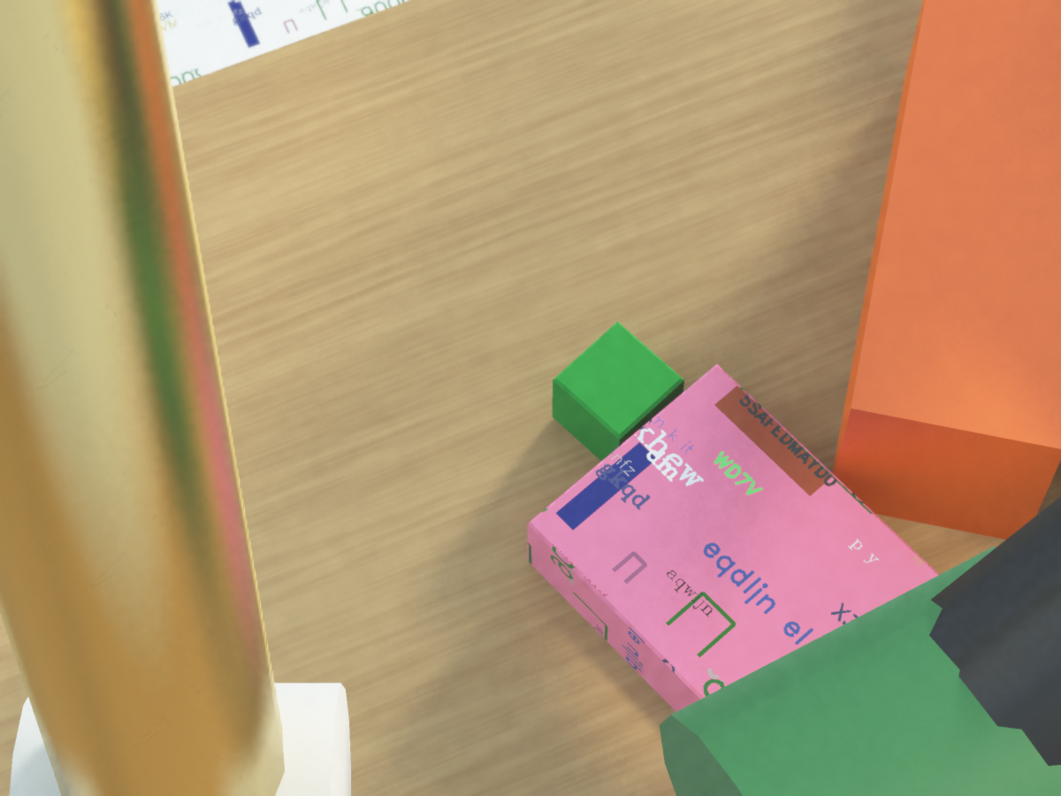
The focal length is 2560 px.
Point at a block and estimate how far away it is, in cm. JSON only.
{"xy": [613, 391], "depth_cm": 71.3}
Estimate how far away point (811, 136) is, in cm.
78.0
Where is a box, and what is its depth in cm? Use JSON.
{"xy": [716, 545], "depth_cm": 69.1}
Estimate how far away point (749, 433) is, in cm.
70.6
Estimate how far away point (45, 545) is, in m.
0.42
